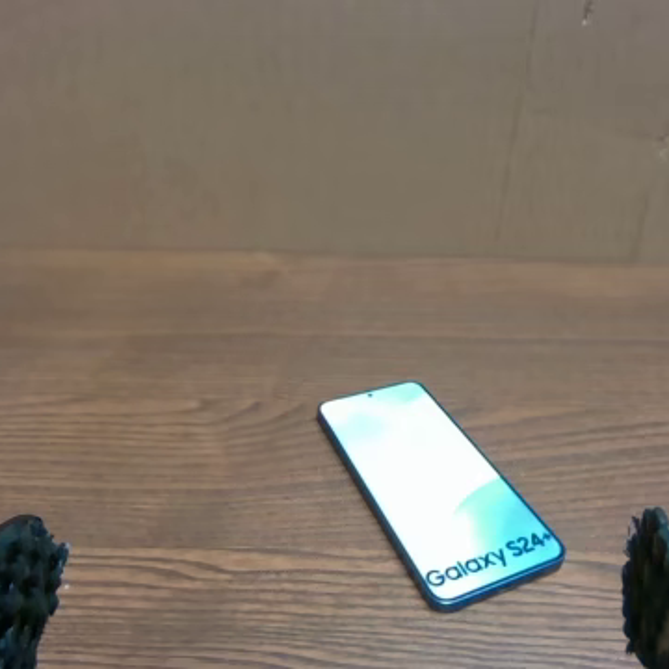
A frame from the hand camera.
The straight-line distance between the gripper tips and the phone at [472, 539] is 0.219 meters.
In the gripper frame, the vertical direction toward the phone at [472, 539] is down.
